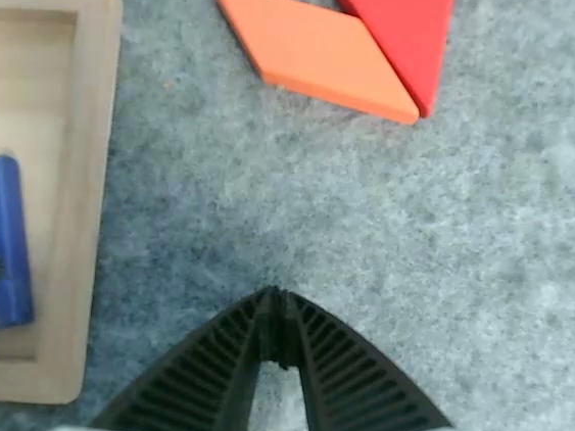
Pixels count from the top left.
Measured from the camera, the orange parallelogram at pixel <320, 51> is 137 mm away.
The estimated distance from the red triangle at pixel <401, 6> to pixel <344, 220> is 68 mm.
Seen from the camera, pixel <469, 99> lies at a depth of 143 mm.
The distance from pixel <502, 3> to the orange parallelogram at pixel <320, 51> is 64 mm.
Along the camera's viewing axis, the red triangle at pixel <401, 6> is 140 mm out.
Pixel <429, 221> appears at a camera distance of 138 mm.
